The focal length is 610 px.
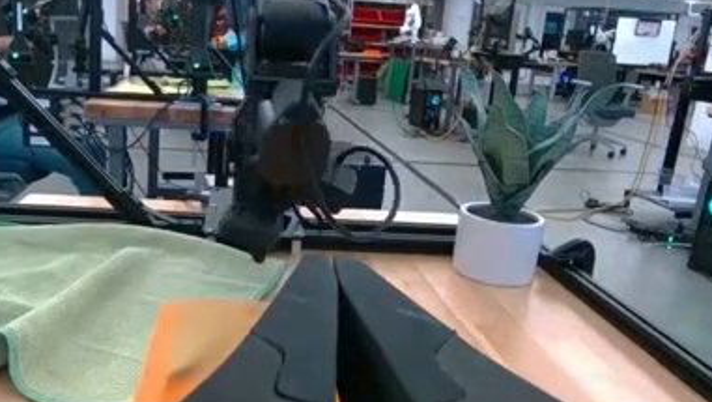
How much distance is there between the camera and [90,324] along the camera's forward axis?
1.645 feet

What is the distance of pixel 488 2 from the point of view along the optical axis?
18.559 ft

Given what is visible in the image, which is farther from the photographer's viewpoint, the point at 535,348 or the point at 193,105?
the point at 193,105

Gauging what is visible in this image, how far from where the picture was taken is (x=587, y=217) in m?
4.758

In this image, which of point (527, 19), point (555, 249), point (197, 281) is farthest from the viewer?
point (527, 19)

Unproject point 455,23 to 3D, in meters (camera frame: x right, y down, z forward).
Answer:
(0.867, -1.609, 5.651)

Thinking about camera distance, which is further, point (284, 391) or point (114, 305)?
point (114, 305)

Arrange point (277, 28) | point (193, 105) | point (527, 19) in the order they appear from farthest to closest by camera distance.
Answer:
point (527, 19) → point (193, 105) → point (277, 28)

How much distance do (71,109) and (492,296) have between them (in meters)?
1.871

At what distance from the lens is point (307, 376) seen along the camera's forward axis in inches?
2.55

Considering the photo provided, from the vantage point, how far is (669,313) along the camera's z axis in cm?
336.5

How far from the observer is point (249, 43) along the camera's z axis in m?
0.544

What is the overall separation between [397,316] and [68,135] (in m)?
0.741

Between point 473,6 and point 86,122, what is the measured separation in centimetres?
440.3

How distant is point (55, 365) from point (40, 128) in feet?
1.233

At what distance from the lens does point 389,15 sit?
533.1 cm

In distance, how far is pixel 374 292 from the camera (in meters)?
0.095

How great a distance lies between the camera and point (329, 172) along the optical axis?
0.600 m

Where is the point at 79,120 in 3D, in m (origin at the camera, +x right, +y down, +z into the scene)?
(-1.017, -0.296, 2.089)

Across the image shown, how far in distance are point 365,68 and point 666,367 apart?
508.2 cm

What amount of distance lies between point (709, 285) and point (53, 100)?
12.096 feet

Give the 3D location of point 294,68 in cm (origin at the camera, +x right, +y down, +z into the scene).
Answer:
(-5.7, -12.0, 54.4)

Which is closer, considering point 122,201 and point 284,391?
point 284,391
